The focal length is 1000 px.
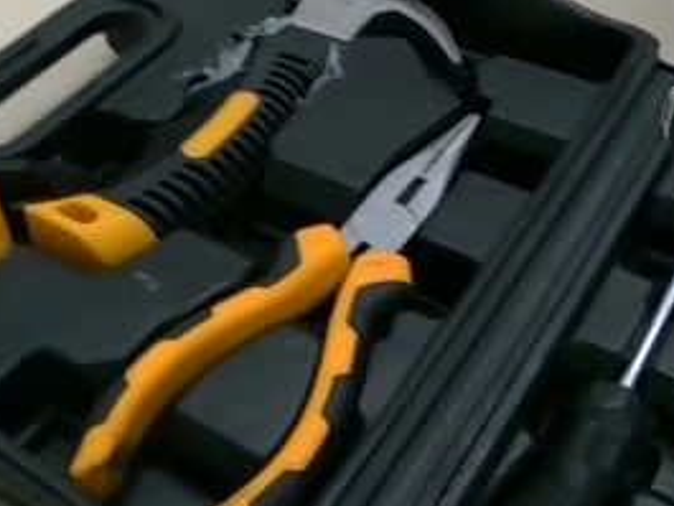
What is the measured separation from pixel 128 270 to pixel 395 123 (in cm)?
8.7

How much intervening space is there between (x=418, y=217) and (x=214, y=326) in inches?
2.43

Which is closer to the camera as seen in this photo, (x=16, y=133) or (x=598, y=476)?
(x=598, y=476)

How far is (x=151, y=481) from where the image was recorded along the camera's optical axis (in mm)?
216

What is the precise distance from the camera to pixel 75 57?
13.32 inches

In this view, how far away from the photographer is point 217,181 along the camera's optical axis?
267 mm

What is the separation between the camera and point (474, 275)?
242 millimetres

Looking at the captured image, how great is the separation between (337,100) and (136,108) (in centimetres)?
6.0

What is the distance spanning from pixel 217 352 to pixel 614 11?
8.47 inches

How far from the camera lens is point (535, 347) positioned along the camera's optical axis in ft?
0.74

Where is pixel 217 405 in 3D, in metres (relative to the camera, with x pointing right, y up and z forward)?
(-0.027, -0.033, 0.221)

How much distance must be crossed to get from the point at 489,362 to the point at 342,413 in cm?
3.4

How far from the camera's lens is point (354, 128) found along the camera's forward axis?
0.923 feet

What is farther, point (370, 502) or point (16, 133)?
point (16, 133)

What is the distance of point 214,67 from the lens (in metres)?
0.30

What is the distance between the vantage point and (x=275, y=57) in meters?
0.30

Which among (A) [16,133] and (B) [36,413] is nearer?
(B) [36,413]

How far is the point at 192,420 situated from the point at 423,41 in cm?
14.7

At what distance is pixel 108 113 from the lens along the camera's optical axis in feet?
0.95

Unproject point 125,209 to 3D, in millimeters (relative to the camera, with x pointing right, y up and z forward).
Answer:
(-55, 11, 255)

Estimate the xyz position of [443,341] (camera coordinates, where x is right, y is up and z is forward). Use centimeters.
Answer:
(2.3, -1.9, 22.3)
